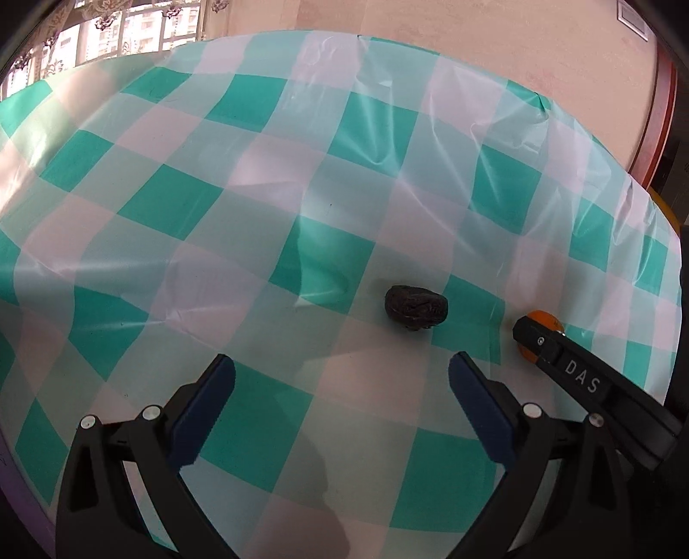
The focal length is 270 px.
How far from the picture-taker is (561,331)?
142mm

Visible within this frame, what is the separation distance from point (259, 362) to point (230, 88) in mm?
228

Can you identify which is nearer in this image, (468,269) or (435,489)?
(435,489)

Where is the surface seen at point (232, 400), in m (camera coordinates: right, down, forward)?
(-0.057, 0.060, 0.118)

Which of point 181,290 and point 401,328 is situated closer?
point 181,290

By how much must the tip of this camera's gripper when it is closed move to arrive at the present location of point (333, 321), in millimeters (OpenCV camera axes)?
(-6, -11, 31)

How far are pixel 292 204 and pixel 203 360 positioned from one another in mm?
116

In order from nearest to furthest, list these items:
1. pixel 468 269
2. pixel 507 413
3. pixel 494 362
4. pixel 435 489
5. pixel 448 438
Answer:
pixel 507 413 → pixel 435 489 → pixel 448 438 → pixel 494 362 → pixel 468 269

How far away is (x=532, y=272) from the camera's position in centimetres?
18.1

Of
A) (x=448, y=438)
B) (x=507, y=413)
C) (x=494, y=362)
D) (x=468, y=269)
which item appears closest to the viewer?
(x=507, y=413)

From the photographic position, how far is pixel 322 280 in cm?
17.2

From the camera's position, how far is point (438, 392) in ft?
0.452

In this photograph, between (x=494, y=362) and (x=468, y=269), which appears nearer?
(x=494, y=362)

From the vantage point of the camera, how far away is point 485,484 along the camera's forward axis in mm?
98

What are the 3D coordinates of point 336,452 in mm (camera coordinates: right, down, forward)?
(-3, 82, 109)

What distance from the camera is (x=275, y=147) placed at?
0.583 ft

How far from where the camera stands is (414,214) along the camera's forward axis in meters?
0.182

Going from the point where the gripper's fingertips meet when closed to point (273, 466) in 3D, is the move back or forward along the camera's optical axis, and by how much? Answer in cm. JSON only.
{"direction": "back", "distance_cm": 3.2}

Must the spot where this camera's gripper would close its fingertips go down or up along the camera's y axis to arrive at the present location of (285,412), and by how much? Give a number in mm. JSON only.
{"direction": "down", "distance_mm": 30}

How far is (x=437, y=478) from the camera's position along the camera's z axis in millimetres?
102

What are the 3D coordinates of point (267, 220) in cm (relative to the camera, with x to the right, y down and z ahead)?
(-5.1, -4.1, 16.9)

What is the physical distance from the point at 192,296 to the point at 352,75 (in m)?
0.195

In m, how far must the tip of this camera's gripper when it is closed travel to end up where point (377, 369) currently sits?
0.028

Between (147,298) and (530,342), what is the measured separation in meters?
0.246

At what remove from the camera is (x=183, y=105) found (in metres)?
0.165

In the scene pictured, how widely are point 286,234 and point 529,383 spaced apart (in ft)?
0.665
